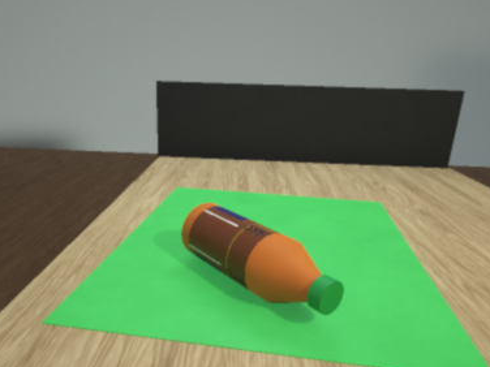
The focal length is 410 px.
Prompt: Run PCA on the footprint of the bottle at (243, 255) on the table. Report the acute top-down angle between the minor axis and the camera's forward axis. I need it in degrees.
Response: About 50 degrees.

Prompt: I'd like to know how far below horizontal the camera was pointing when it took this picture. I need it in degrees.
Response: About 15 degrees.

